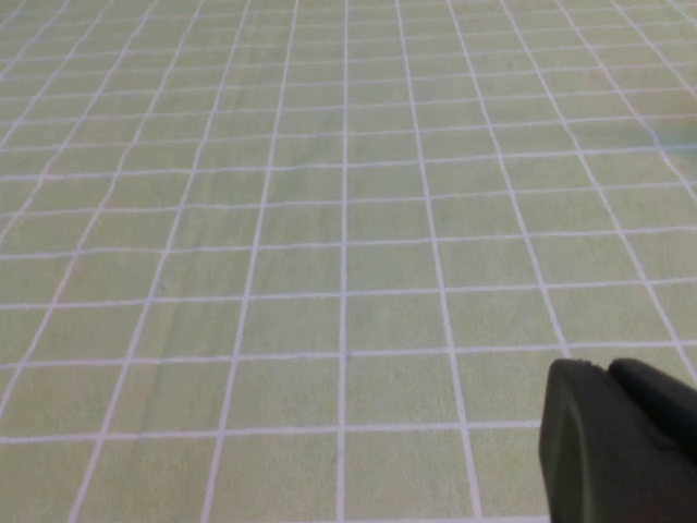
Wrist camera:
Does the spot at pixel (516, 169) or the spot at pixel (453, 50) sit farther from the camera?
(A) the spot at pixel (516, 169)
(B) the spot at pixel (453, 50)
(B)
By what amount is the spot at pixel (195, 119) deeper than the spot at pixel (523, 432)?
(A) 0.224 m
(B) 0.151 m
(A)
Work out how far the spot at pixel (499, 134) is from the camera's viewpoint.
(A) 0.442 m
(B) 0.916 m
(A)
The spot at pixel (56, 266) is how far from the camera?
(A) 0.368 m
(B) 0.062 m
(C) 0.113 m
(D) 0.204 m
(A)
